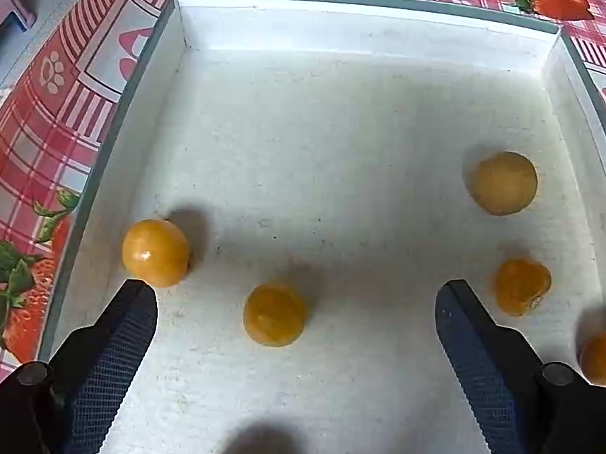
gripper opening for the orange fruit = 0.8 inches.
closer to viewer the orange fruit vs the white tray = The orange fruit.
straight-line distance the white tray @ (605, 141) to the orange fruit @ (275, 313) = 6.1 inches.
